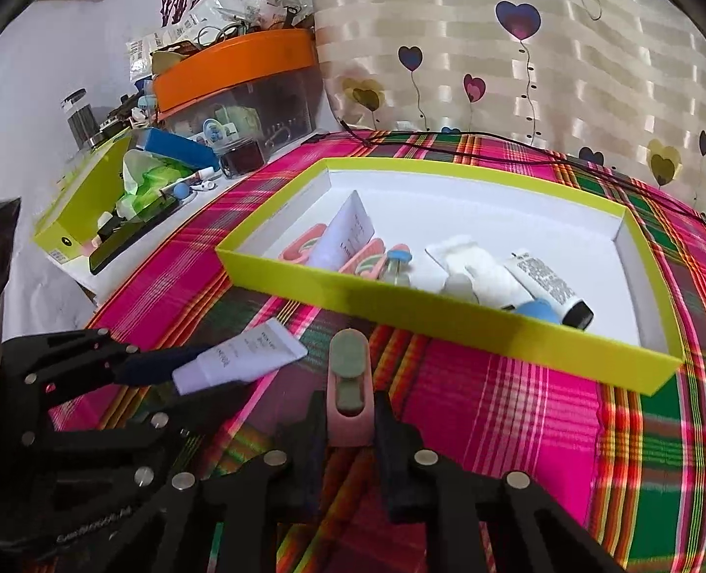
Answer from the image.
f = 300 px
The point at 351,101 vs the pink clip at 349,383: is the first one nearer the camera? no
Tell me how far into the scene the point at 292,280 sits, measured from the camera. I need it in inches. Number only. 6.7
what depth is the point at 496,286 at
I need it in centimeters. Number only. 15.5
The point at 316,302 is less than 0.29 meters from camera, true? yes
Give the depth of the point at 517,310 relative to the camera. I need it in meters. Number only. 0.126
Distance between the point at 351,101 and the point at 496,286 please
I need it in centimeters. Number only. 43.3
